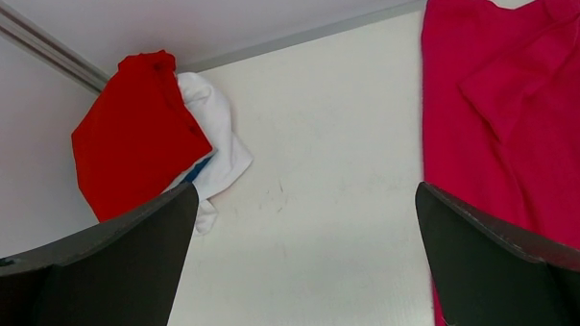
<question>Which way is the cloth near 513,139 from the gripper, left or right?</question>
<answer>right</answer>
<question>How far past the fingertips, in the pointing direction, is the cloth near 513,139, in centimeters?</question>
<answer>20.2 cm</answer>
